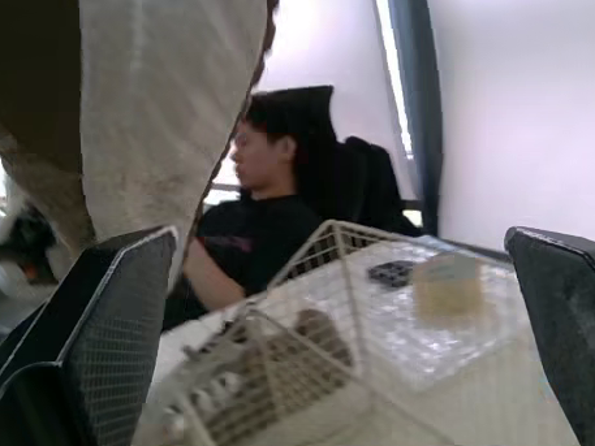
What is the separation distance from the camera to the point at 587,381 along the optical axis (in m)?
0.073

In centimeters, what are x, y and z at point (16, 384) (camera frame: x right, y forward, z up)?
(-3.3, 6.0, -1.9)

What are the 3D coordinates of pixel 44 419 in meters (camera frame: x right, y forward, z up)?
(-0.031, 0.063, -0.024)

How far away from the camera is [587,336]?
0.074m

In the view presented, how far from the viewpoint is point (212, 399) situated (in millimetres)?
481

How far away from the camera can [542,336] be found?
0.293 ft

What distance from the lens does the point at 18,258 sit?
0.310 m

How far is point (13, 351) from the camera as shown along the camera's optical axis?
2.52 inches

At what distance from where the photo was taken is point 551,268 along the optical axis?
0.281 feet

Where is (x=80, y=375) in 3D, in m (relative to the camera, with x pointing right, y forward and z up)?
(-0.027, 0.065, -0.019)

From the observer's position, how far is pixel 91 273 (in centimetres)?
7.6

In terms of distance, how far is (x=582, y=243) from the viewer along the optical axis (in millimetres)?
81
